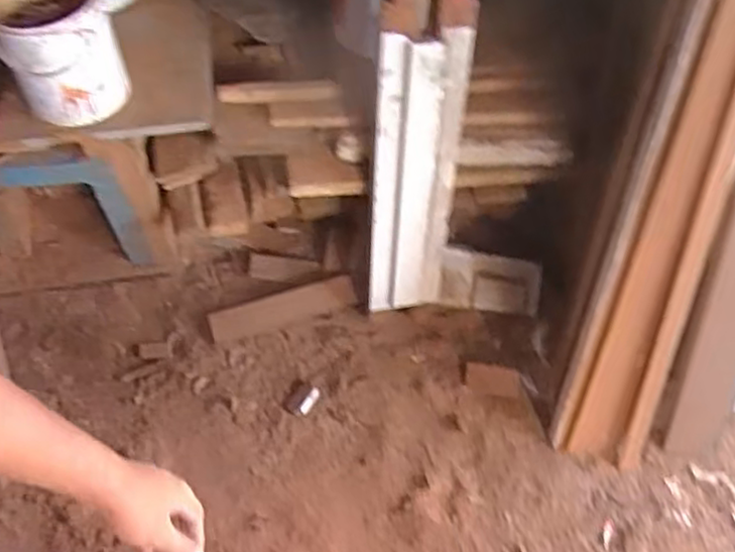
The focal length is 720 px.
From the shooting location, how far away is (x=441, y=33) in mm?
1135

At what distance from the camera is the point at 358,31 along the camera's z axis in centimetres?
130.6

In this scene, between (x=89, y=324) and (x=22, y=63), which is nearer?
(x=22, y=63)

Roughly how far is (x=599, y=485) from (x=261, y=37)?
1.13 meters

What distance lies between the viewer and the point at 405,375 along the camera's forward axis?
5.205 ft

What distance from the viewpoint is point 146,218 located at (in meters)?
1.48

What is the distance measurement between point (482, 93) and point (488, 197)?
0.700 ft

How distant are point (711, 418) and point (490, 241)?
23.93 inches

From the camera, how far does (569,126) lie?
4.616 ft

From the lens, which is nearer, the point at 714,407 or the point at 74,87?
the point at 74,87

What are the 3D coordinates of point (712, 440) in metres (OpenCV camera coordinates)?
(0.716, 0.341, 1.523)

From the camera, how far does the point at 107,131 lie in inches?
46.82

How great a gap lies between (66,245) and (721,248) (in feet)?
4.46

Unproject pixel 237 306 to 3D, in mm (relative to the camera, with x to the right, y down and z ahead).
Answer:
(-293, 68, 1606)

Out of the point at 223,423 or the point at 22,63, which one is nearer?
the point at 22,63

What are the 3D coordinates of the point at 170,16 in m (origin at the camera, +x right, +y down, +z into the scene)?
(-0.385, -0.507, 1.374)

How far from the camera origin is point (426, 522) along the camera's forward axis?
1423mm

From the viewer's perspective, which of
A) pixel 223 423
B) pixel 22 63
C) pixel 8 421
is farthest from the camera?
pixel 223 423

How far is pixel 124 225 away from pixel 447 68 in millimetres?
776

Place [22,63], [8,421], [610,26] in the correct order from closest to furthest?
[8,421], [22,63], [610,26]

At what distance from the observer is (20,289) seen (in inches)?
61.29

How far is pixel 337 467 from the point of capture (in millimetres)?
1463

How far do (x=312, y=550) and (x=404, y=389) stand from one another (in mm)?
382
